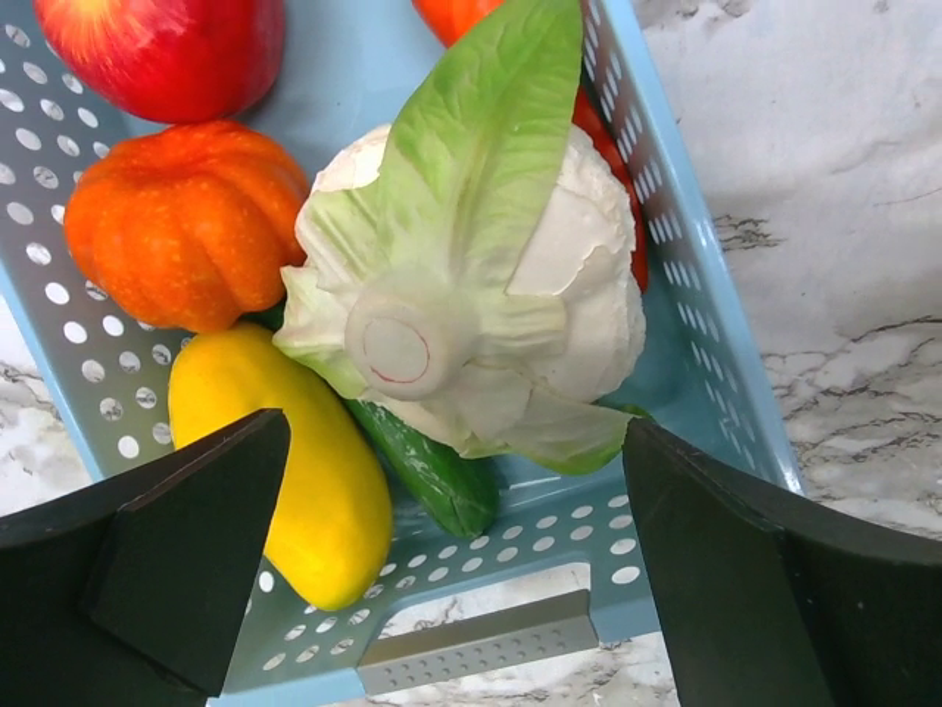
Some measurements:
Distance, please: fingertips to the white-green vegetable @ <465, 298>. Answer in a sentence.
It's 3.5 centimetres.
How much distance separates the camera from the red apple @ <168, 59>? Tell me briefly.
18.5 centimetres.
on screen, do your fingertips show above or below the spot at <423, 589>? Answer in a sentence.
In the photo, the fingertips are above the spot at <423, 589>.
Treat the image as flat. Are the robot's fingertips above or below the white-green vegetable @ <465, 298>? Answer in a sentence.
The robot's fingertips appear below the white-green vegetable @ <465, 298> in the image.
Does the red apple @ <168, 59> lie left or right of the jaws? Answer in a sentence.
I'm going with left.
